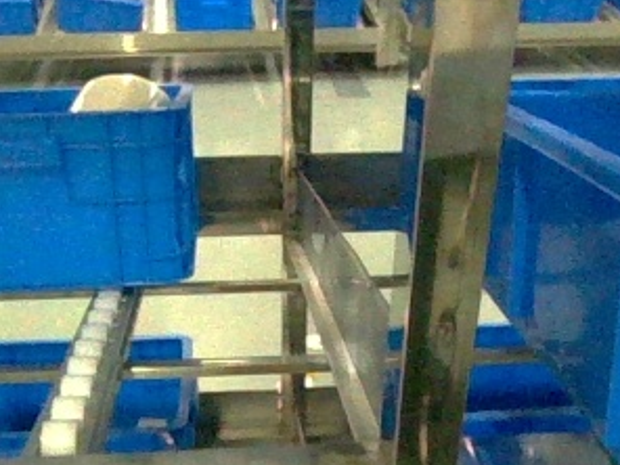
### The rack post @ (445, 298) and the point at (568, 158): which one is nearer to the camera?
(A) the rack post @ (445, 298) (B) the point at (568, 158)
A

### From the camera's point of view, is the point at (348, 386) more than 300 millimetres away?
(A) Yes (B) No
A

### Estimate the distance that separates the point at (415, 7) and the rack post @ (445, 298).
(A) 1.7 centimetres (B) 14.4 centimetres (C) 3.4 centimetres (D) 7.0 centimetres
B

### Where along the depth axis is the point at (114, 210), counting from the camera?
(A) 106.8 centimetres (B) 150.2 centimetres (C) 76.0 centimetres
C

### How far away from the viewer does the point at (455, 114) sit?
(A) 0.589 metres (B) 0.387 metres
B

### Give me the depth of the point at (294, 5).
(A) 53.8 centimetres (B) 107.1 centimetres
B

